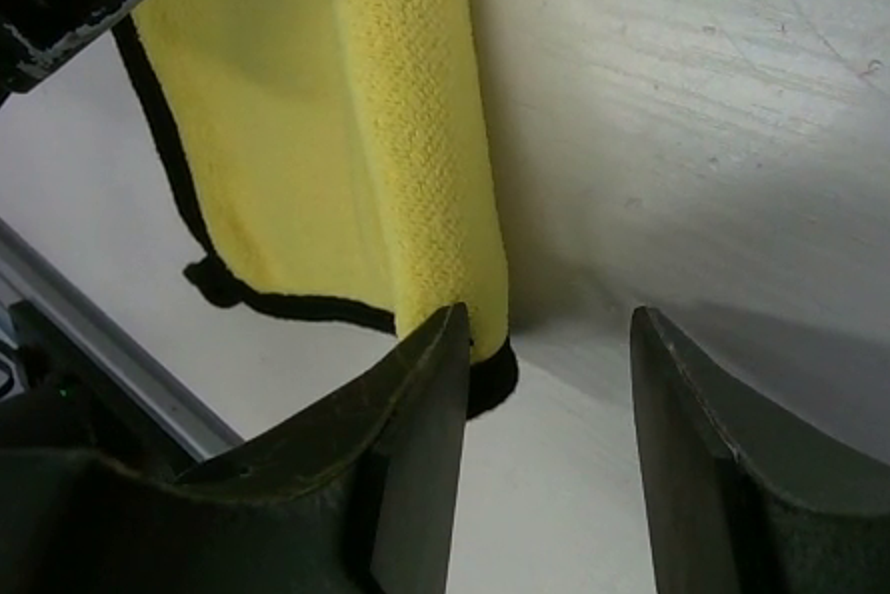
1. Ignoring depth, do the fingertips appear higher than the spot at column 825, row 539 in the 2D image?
yes
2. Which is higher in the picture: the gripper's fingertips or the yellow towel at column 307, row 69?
the yellow towel at column 307, row 69
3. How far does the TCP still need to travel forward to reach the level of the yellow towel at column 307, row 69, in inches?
2.7 in
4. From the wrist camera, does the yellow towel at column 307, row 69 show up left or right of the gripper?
left
